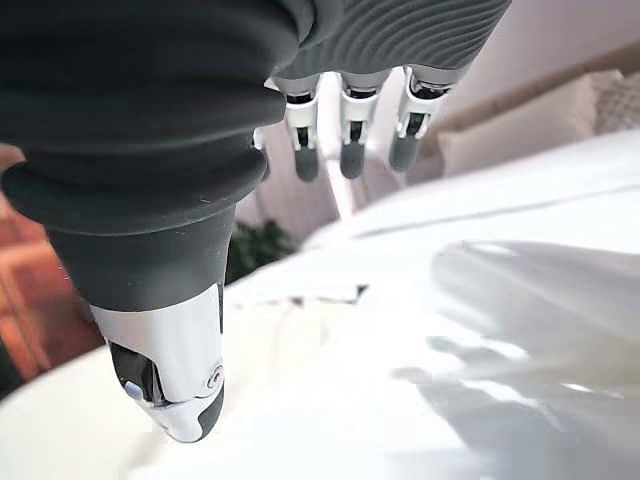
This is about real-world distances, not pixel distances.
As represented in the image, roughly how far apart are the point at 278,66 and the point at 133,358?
0.076 m

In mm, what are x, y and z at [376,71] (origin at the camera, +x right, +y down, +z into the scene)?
(23, -59, 102)

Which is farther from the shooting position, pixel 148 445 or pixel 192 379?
pixel 148 445

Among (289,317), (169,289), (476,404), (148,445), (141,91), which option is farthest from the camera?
(289,317)

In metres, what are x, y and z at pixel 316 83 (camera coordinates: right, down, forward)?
(0.004, -0.070, 0.130)

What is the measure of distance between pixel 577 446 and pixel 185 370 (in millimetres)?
172

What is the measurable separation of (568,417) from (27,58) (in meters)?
0.225

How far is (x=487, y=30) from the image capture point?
8.4 cm

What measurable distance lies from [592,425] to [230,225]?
19.0cm

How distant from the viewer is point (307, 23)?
0.060m

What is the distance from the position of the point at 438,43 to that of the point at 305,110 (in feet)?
0.220

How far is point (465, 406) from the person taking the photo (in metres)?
0.185

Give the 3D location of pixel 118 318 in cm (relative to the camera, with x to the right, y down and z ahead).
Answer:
(-4.4, 1.5, 7.4)

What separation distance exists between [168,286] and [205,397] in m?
0.045

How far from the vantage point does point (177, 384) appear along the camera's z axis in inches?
3.52

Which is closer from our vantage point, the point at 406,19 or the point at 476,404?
the point at 406,19

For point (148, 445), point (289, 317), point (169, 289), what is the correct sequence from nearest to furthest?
point (169, 289)
point (148, 445)
point (289, 317)

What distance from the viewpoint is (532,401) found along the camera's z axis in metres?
0.174

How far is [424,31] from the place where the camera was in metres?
0.079

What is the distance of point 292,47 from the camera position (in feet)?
0.199

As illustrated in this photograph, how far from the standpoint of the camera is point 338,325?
34.1 cm

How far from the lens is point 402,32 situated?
3.08 inches

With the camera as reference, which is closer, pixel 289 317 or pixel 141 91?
pixel 141 91
